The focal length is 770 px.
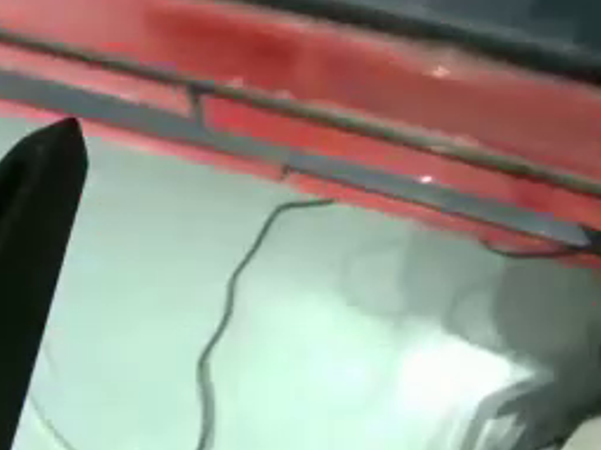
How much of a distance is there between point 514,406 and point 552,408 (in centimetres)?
5.1

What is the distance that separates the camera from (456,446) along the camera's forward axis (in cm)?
111.8

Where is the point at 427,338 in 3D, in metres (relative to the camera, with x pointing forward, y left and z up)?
(1.109, -0.180, -0.160)

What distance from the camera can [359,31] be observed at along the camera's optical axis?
0.741ft

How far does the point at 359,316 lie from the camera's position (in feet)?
3.70

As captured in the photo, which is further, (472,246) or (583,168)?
(472,246)

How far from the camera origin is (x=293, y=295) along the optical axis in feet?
3.76

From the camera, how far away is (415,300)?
1.10 meters

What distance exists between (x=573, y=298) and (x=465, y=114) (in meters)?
0.89

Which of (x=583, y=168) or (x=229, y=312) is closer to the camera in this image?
(x=583, y=168)

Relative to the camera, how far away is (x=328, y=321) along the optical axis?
3.738 ft

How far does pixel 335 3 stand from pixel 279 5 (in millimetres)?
19

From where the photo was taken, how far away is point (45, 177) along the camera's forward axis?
0.12 metres

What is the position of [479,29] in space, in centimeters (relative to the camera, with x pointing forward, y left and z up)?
(21.6, -5.1, 5.6)

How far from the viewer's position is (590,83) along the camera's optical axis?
0.21 m

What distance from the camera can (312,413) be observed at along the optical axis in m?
1.16

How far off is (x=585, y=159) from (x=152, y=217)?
976 mm

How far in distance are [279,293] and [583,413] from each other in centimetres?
45.7

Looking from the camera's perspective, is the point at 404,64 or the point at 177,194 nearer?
the point at 404,64

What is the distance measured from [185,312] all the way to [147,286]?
0.229 ft

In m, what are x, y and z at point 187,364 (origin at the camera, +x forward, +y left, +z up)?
(1.180, 0.170, -0.207)
